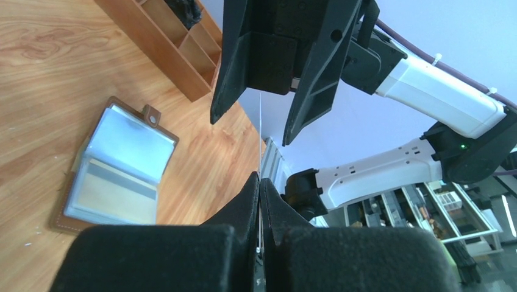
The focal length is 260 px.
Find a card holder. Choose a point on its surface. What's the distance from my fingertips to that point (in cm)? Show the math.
Where the fingertips would meet: pixel (261, 181), depth ≈ 14.9 cm
Card holder: pixel (115, 182), depth ≈ 28.5 cm
Forward = object depth - fingertip depth = 28.5 - 14.9 = 13.6 cm
Right of the fingertips ≈ -16.0 cm
Down from the fingertips ≈ 1.8 cm
Distance = sqrt(forward^2 + right^2 + down^2) = sqrt(13.6^2 + (-16.0)^2 + 1.8^2) = 21.1 cm
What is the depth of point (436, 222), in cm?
383.5
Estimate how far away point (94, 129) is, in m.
0.284
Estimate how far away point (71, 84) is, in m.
0.299
